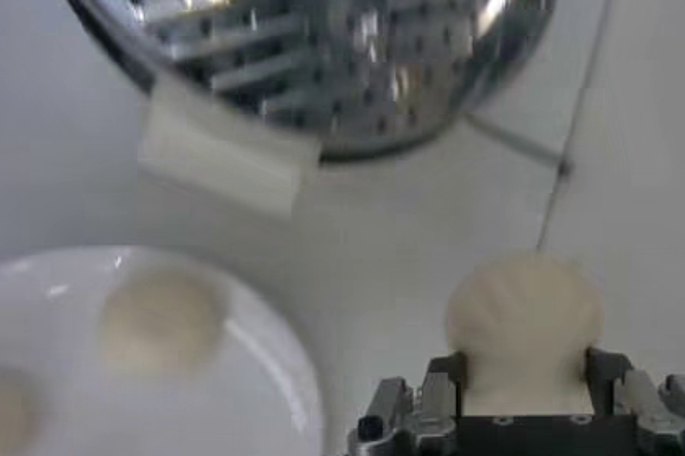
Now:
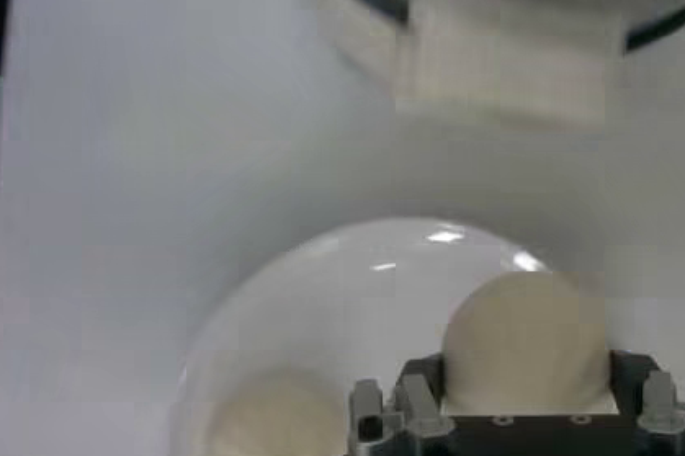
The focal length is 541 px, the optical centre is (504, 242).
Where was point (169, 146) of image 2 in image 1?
out of view
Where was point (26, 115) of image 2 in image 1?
out of view
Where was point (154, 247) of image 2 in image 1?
out of view
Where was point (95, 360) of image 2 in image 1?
out of view
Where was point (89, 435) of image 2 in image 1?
out of view
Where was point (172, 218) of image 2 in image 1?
out of view
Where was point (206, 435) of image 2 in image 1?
out of view
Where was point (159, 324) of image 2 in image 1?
out of view
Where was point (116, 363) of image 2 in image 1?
out of view
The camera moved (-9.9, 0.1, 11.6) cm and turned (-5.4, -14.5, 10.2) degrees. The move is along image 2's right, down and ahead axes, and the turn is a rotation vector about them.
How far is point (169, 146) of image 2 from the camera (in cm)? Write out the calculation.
Same point in image 1: out of view, so can't triangulate
Depth ≈ 33.2 cm
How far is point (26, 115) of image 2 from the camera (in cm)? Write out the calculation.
Same point in image 1: out of view, so can't triangulate
Depth ≈ 31.7 cm
